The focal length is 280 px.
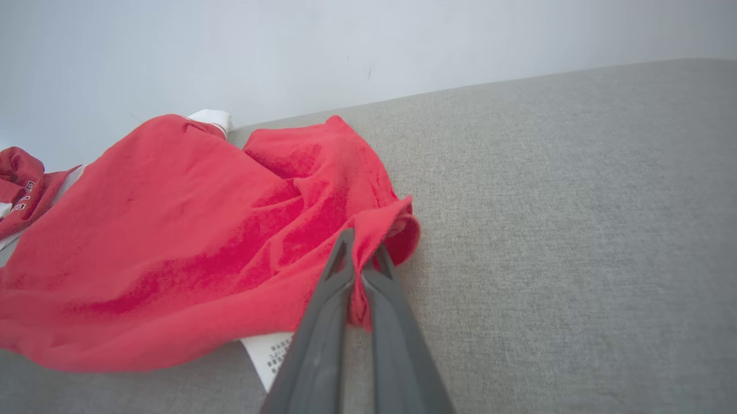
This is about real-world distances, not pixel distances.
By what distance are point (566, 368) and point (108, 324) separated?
261 mm

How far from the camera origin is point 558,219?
6.38 inches

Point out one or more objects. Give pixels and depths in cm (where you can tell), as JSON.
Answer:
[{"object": "white care label", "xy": [270, 354]}, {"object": "red fabric", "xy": [173, 242], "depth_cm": 22.5}]

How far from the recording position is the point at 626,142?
7.72 inches

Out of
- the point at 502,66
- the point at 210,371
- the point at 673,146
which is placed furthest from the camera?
the point at 502,66

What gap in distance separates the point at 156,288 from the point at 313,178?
129mm

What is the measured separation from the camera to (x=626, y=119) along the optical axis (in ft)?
0.711

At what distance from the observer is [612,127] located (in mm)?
212

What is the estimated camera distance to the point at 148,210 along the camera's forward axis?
0.257 metres

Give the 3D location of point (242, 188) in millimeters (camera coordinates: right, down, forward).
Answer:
(-106, -33, 235)

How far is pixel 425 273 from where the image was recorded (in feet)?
0.514

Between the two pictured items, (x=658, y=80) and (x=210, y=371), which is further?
(x=658, y=80)

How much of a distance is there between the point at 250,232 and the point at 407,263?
0.112m

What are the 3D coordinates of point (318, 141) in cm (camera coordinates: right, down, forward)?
(-4.0, -6.9, 22.5)

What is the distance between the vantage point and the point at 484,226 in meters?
0.170

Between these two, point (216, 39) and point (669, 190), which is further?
point (216, 39)

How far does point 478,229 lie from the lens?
170mm

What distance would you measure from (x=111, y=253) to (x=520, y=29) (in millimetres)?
598
